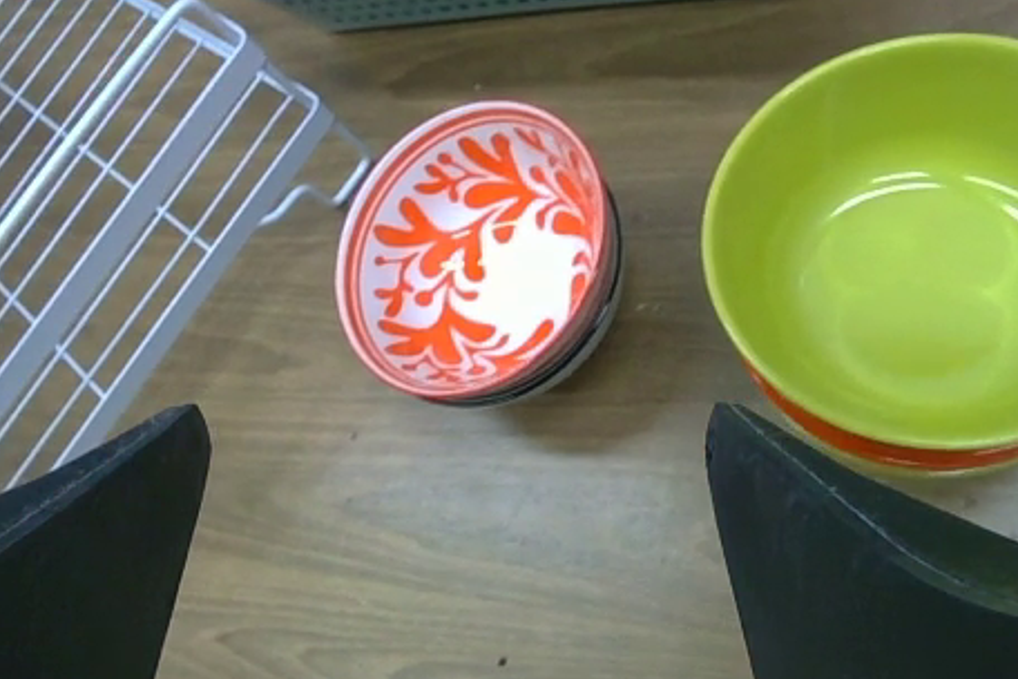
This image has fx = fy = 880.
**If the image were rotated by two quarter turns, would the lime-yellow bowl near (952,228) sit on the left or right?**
left

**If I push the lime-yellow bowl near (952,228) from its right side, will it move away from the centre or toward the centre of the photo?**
toward the centre

